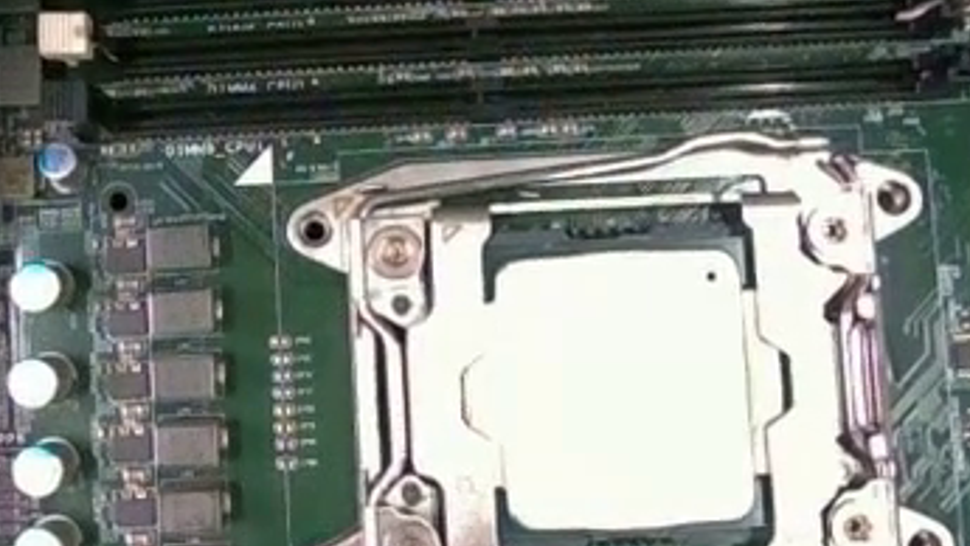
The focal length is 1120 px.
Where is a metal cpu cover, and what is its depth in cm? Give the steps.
Pixel: (608, 347)
Opposite edges: (357, 412), (884, 365)
Size in pixels = √((884 - 357)² + (412 - 365)²) = 529 px
Actual size ≈ 8.3 cm
Depth = focal length · actual size / size in pixels = 1120 · 8.3 / 529 = 17.6 cm
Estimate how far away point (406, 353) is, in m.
0.175
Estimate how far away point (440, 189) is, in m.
0.178
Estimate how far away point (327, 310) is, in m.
0.181
